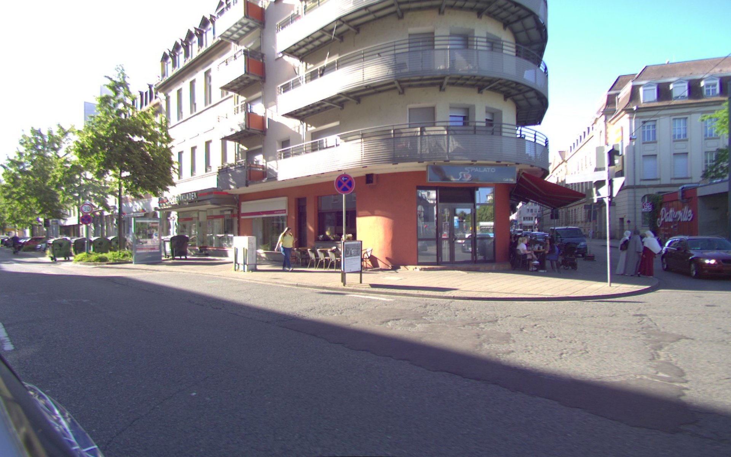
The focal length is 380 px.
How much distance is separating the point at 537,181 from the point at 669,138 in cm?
4927

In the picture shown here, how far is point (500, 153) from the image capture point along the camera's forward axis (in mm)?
13204

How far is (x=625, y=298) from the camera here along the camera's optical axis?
31.1 ft

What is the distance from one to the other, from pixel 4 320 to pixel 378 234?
10.9m

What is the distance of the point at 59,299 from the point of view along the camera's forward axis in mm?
10036

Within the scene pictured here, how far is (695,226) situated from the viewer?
107 feet

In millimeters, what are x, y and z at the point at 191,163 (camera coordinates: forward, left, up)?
(27453, 12141, 4497)

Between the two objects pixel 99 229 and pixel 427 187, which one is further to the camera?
pixel 99 229

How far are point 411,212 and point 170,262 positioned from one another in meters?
15.3

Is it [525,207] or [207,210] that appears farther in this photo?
[525,207]

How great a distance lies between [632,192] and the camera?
2004 inches

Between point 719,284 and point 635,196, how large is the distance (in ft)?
153

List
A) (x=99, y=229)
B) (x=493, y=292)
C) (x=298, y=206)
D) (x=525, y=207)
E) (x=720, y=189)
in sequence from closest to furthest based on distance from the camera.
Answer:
(x=493, y=292)
(x=298, y=206)
(x=525, y=207)
(x=720, y=189)
(x=99, y=229)

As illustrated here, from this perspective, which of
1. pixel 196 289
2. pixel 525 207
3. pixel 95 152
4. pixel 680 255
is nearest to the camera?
pixel 196 289

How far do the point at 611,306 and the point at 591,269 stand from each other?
10587mm

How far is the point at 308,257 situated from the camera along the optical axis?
16.2 meters

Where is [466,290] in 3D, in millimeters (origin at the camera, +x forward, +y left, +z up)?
(10495, -2937, -1709)

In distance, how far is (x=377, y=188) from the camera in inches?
591

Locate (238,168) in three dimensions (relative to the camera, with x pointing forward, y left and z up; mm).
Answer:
(22265, 7089, 3336)

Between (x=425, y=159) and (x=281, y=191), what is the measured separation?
8.58 m

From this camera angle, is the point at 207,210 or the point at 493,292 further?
the point at 207,210

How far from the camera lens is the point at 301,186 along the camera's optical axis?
1729 cm

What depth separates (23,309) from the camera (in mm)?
8562
